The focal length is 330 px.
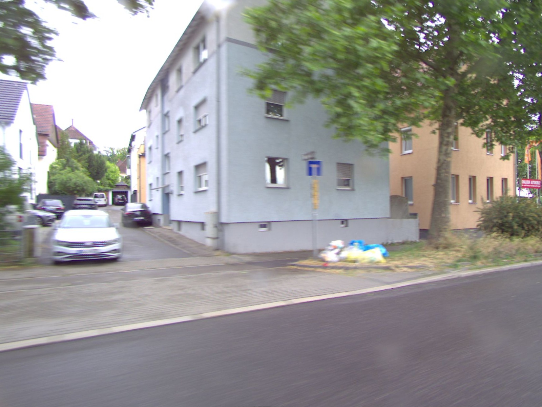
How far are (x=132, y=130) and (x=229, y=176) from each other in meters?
30.0

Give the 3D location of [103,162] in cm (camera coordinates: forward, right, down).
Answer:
(5407, -2743, -645)

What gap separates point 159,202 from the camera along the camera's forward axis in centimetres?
2058

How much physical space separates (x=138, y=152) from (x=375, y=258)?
29774mm

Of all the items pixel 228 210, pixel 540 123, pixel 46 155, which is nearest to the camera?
pixel 228 210

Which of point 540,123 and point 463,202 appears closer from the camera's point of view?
point 540,123

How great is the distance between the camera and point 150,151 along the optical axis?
75.3 feet

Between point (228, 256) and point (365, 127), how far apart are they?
21.3 ft

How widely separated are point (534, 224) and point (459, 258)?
5.16 m

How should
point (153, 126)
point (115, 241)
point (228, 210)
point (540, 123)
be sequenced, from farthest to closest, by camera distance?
point (153, 126) → point (540, 123) → point (228, 210) → point (115, 241)

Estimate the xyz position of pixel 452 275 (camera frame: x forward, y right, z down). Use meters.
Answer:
(7.51, 4.05, 1.54)

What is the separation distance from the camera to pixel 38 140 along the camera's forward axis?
34165mm

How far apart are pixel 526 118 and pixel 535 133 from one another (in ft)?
2.80

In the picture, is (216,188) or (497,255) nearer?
(497,255)

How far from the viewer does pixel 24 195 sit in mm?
11235

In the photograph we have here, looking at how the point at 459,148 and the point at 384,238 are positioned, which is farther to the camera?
the point at 459,148

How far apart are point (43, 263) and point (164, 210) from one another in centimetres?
1129

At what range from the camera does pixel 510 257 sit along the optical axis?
9.58 meters

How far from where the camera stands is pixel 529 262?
9535 millimetres

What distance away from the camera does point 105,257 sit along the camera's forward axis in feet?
34.1

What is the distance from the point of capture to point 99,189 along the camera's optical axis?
167 ft

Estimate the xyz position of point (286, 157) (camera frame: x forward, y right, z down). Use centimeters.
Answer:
(1355, 61, -179)

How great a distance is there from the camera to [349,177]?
50.9 ft
